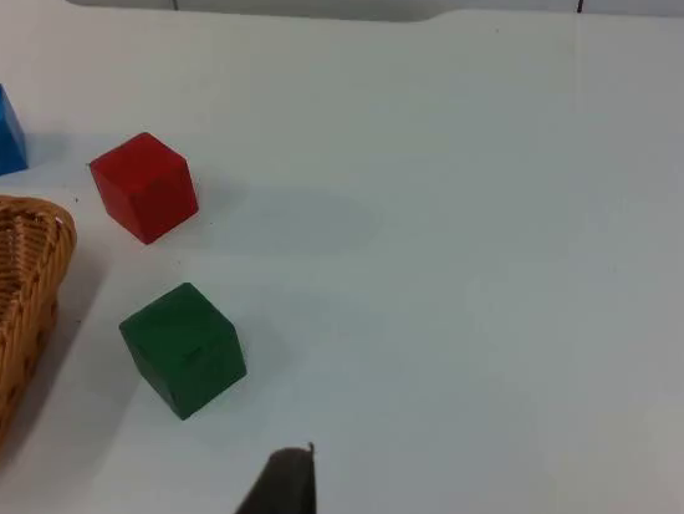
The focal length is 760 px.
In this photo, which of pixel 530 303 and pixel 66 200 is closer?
pixel 530 303

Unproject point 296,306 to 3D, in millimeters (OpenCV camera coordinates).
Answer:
(-30, 33, 499)

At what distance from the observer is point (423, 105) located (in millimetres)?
642

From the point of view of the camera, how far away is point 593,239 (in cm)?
52.8

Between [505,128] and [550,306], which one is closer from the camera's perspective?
[550,306]

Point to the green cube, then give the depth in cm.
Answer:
[184, 349], 41.8 cm

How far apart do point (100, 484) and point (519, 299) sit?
0.916ft

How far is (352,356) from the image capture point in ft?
1.538

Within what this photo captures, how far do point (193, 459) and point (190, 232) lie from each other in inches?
7.27

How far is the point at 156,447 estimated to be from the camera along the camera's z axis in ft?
1.417

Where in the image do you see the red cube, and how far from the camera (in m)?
(144, 186), 0.514 m

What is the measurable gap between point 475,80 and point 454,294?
0.803 feet

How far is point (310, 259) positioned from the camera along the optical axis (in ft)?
1.729

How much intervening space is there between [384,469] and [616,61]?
44.2cm

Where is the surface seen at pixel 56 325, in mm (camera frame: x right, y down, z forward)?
(-185, 45, 496)

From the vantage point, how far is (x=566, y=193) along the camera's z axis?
56.2 cm

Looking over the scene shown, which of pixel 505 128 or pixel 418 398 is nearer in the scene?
pixel 418 398

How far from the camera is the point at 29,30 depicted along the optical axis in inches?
29.40

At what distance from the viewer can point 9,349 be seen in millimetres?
407
